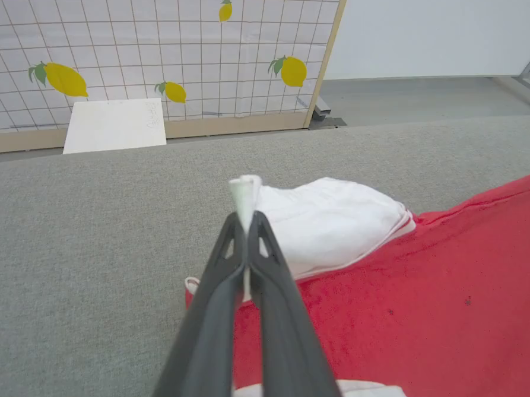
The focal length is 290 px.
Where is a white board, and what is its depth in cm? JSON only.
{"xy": [115, 124], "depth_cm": 64.4}
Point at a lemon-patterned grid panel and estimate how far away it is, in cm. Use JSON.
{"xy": [94, 51], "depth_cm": 60.1}
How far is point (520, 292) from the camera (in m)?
0.208
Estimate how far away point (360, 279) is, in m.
0.212
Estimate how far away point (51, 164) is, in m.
0.290
